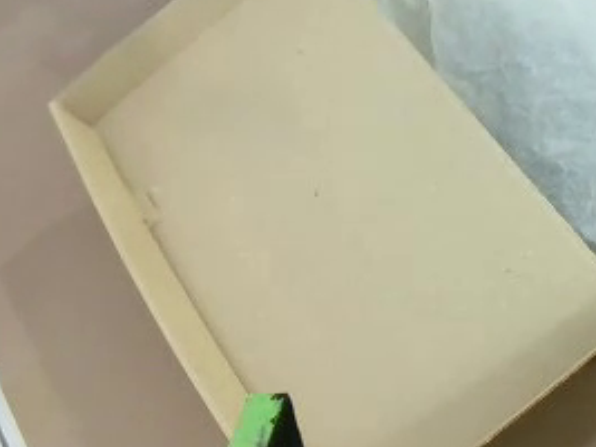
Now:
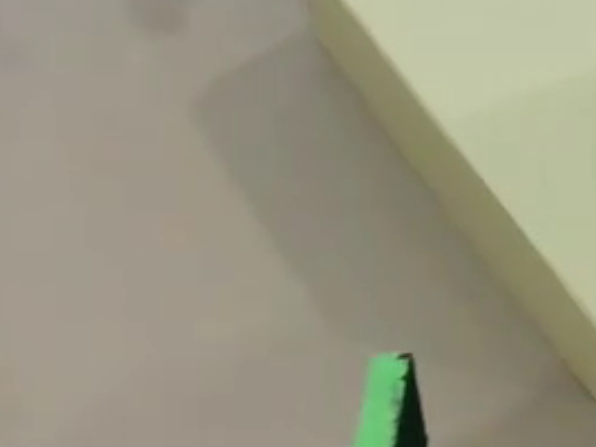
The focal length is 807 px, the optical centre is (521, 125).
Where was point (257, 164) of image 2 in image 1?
hidden
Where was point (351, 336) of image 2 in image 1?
hidden
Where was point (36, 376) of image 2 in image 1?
[80, 372]
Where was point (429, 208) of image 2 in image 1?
hidden
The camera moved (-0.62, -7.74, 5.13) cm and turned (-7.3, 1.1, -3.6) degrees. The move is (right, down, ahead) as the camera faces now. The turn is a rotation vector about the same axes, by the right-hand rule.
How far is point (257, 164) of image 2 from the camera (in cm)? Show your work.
In image 1: hidden, so can't triangulate
Estimated depth ~ 53.4 cm
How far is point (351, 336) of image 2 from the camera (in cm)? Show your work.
In image 1: hidden, so can't triangulate
Estimated depth ~ 49.3 cm
